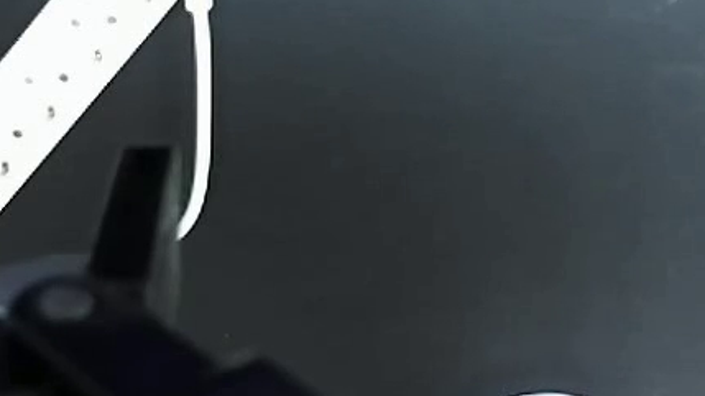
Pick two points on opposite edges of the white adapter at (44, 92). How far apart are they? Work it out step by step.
Actual size ≈ 5.0 cm
Edges: (2, 58), (76, 118)
Size in pixels = √((76 - 2)² + (118 - 58)²) = 95 px
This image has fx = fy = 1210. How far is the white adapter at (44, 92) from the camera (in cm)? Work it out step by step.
Depth = focal length · actual size / size in pixels = 1210 · 5.0 / 95 = 63.7 cm
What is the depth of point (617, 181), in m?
0.669
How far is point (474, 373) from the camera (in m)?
0.713
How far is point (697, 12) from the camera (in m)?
0.637
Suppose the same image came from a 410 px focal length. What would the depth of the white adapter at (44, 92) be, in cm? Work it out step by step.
Depth = focal length · actual size / size in pixels = 410 · 5.0 / 95 = 21.6 cm
